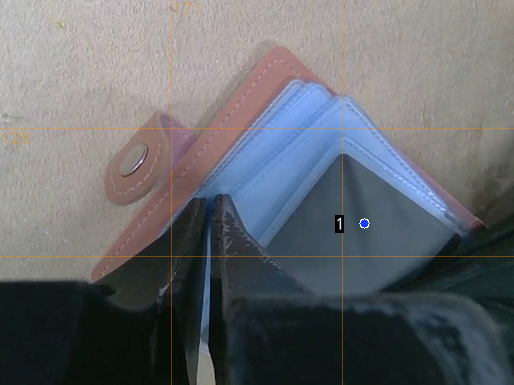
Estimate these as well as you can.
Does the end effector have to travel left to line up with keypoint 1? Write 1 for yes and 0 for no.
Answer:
0
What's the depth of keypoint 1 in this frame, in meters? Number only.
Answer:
0.156
